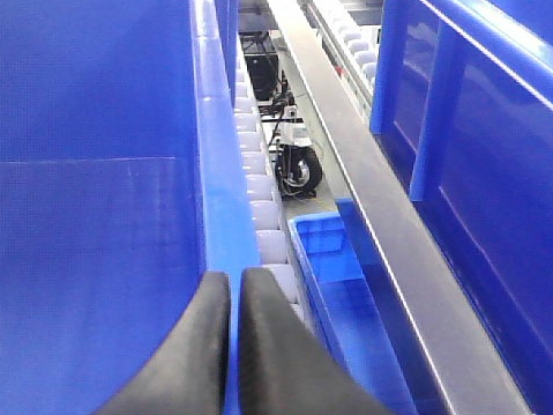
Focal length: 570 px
What distance is there between the small blue tray at <326, 243> and the blue crate at <217, 121>?
[A] 85 centimeters [B] 41 centimeters
A
Length of the straight line joining the spot at pixel <547, 321> and the spot at pixel <182, 350>?
[A] 57 centimeters [B] 26 centimeters
B
Which is farther away in this picture, the steel rail at <389, 261> or the small blue tray at <326, 243>?
[A] the steel rail [B] the small blue tray
B
camera to the blue crate at <217, 121> distance pls
[A] 14 centimeters [B] 23 centimeters [C] 37 centimeters [D] 8 centimeters
B
